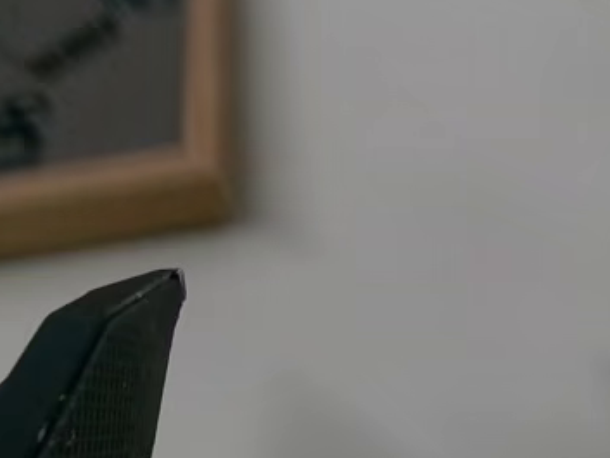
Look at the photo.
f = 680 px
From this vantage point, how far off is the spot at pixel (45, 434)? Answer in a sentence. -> That's 62 millimetres.
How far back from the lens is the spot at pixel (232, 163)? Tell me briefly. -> 176 millimetres or so.
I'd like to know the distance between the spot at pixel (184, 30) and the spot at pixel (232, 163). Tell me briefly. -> Straight line: 40 millimetres.
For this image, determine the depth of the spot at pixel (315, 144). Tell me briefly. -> 180 millimetres or so.
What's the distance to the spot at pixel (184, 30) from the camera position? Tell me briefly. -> 185 millimetres, roughly.
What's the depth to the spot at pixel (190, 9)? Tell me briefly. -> Approximately 190 millimetres.
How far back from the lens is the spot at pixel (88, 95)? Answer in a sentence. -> It's roughly 175 millimetres from the lens.
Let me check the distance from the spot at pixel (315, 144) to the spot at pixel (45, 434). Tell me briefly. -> 128 millimetres
